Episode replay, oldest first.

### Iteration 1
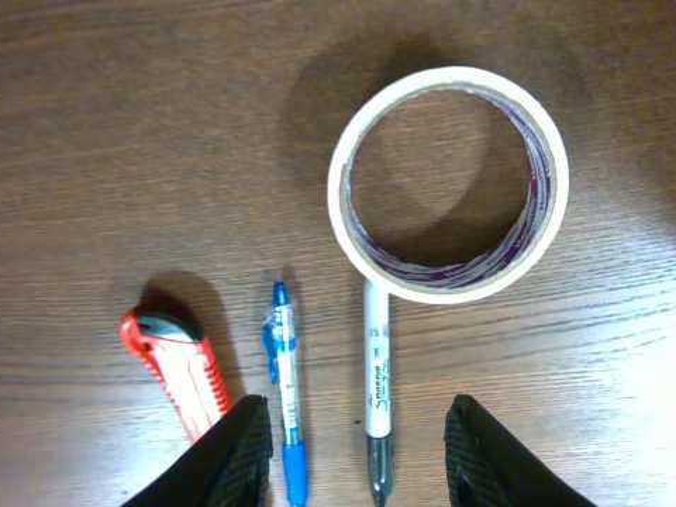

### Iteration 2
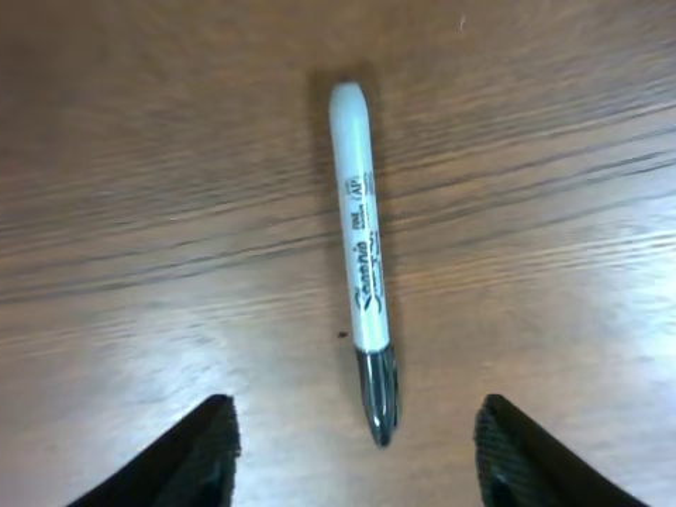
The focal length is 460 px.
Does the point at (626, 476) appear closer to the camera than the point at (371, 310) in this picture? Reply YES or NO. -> NO.
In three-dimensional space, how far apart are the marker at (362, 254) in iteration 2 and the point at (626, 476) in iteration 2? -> Around 0.161 m.
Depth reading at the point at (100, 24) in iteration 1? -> That's 0.188 m.
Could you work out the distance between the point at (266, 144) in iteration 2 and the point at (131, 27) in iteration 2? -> Somewhere around 0.048 m.
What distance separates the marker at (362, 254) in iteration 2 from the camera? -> Close to 0.142 m.
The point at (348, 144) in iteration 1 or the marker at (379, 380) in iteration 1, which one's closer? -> That's the point at (348, 144) in iteration 1.
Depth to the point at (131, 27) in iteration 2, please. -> I'd estimate 0.129 m.
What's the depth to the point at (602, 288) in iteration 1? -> The camera is 0.201 m from the point at (602, 288) in iteration 1.
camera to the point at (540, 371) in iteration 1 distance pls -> Looks like 0.218 m.
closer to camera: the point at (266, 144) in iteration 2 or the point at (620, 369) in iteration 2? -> The point at (266, 144) in iteration 2 is closer to the camera.
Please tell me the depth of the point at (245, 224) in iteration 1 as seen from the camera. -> About 0.209 m from the camera.
